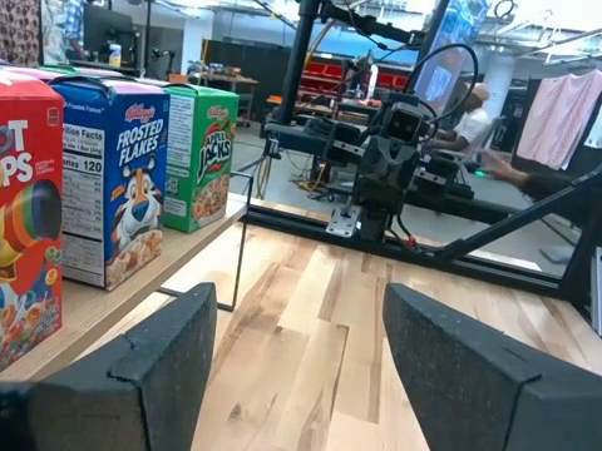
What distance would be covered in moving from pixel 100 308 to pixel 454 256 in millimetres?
679

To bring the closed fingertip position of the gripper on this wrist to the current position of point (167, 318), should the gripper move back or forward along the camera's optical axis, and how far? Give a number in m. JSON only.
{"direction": "back", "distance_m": 0.030}

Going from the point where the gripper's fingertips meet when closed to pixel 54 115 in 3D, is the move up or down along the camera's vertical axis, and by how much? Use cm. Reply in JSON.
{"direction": "up", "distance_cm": 6.8}

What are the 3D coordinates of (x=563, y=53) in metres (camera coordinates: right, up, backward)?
(2.850, 1.882, -4.689)

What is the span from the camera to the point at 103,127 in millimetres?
209

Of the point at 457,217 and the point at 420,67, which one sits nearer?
the point at 420,67

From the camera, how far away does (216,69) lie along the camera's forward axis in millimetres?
5033

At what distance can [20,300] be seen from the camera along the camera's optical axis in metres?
0.17

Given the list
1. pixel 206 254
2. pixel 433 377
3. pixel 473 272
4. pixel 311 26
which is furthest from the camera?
pixel 311 26

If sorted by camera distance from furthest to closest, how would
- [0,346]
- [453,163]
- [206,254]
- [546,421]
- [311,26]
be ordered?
[311,26]
[206,254]
[453,163]
[0,346]
[546,421]

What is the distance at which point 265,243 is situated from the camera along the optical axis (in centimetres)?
74.9

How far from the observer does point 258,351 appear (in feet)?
1.49

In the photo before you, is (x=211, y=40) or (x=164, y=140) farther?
(x=211, y=40)

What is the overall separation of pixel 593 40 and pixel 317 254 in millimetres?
5329

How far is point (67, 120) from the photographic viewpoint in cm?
21.0

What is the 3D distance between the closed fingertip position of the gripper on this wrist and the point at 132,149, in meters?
0.18

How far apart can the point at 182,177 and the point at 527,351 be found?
1.001 ft

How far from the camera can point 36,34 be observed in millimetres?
5306

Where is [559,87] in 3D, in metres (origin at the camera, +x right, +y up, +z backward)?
(2.821, 1.518, -4.702)

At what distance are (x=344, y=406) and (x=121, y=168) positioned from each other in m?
0.31

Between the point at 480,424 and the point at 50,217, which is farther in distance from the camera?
the point at 50,217

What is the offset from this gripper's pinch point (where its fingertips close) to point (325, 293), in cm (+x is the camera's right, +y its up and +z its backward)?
(3.5, -8.1, -49.8)

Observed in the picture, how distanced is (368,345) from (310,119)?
0.93m

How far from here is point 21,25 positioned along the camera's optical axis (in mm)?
5100

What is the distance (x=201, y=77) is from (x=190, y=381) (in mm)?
5391

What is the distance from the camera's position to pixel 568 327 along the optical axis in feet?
2.15

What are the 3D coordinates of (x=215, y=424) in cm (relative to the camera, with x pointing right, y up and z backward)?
(-7.5, -17.4, -34.6)
